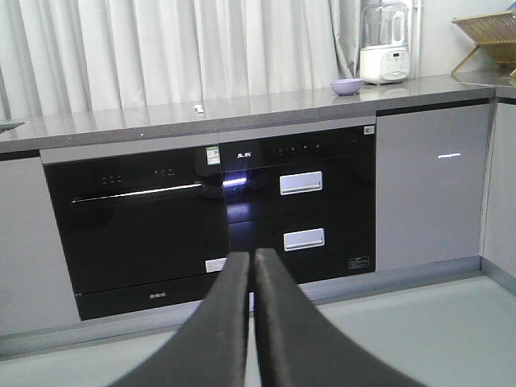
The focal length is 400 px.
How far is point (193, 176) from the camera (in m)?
1.432
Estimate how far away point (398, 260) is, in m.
1.685
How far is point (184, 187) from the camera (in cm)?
141.7
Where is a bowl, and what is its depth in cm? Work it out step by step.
Location: (348, 86)
Opposite edges: (330, 86), (360, 86)
Apparent size = 360 - 330 = 30 px
Physical size: about 11.7 cm
Distance from the camera = focal length * physical size / apparent size = 400 * 11.7 / 30 = 156.0 cm
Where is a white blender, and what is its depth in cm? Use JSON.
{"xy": [384, 52], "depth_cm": 183.1}
